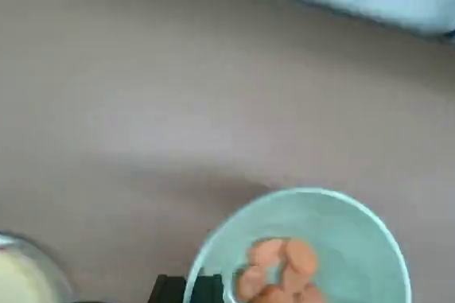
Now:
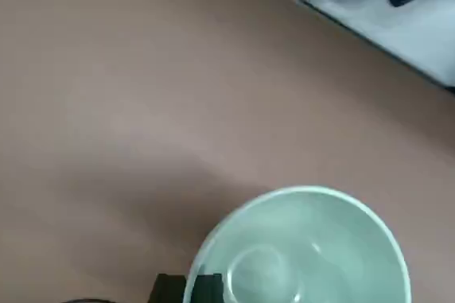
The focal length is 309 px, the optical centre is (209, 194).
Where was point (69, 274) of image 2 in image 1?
[159, 255]
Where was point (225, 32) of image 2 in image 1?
[235, 38]
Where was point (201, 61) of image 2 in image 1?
[222, 67]
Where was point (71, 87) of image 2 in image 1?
[128, 114]
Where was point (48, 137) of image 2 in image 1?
[120, 156]
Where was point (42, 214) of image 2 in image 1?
[129, 214]
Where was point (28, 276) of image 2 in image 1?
[129, 262]
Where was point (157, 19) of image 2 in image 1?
[180, 43]
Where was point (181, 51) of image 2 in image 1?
[204, 63]
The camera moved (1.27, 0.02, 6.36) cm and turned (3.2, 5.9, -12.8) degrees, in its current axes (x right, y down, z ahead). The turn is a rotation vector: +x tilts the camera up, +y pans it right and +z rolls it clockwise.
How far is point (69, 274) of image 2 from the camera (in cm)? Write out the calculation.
In image 1: (159, 255)
Lens distortion: small
With the camera's turn undone = (159, 255) rotated by (-3.2, -5.9, 12.8) degrees = (110, 258)
Shift in x = 110 - 69 = 41 px
Pixels from centre = 110 - 209 = -99 px
Depth = (focal length × move right - pixels from centre × move ahead) / shift = (309 × 1.27 - (-99) × 6.36) / 41 = (392.43 - (-629.64)) / 41 = 1022.07 / 41 = 24.9 cm
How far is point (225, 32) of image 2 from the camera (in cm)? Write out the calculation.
In image 1: (235, 38)
Lens distortion: small
With the camera's turn undone = (235, 38) rotated by (-3.2, -5.9, 12.8) degrees = (234, 66)
Shift in y = 66 - 32 = 34 px
Pixels from centre = 66 - 194 = -128 px
Depth = (focal length × move down - pixels from centre × move ahead) / shift = (309 × 0.02 - (-128) × 6.36) / 34 = (6.18 - (-814.08)) / 34 = 820.26 / 34 = 24.1 cm
